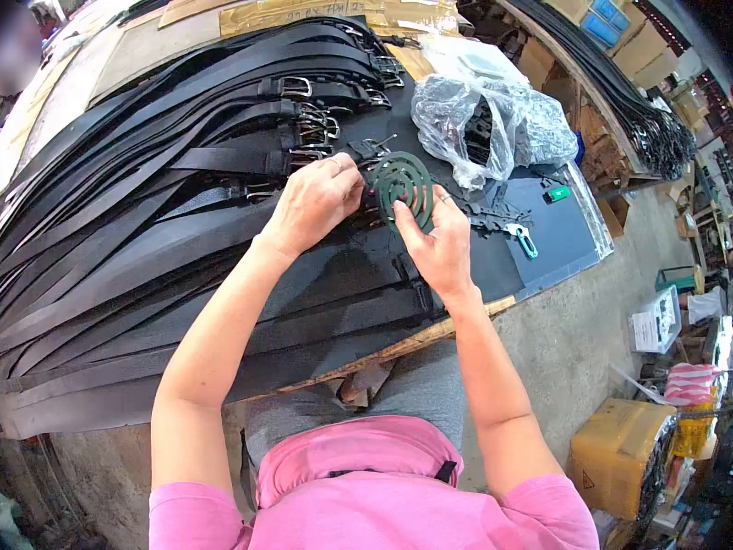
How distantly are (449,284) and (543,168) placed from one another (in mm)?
426

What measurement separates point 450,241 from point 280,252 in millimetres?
169

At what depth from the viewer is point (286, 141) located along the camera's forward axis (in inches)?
13.84

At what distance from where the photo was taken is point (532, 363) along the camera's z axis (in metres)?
1.217

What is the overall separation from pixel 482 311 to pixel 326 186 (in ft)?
0.698

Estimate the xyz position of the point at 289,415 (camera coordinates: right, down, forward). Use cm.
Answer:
(-12.0, 22.0, 39.1)

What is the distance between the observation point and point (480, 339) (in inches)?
11.39

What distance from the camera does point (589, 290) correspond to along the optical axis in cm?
139.1

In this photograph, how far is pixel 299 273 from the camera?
367 mm

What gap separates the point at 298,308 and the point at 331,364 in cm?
8.4

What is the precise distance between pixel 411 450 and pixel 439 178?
409mm

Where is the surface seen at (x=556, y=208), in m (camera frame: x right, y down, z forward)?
(0.380, -0.136, 0.458)

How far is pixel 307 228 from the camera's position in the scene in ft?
0.908

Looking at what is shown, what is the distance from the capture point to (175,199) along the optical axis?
0.342 meters

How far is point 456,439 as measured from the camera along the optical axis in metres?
0.416

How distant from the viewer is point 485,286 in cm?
40.4

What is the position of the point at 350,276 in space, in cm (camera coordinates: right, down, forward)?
(-2.2, 0.2, 37.2)
